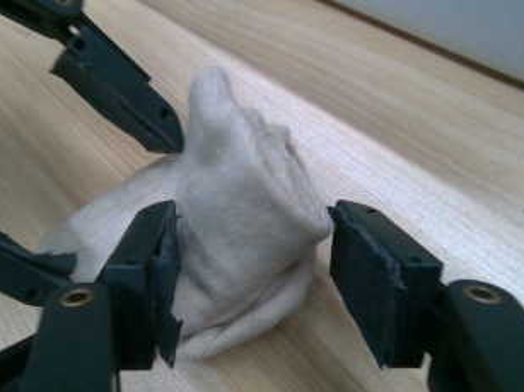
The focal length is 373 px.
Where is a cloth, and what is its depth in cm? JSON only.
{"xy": [237, 212], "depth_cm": 7.4}
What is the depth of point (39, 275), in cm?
9.1
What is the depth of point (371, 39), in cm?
15.0
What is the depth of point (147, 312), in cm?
6.2
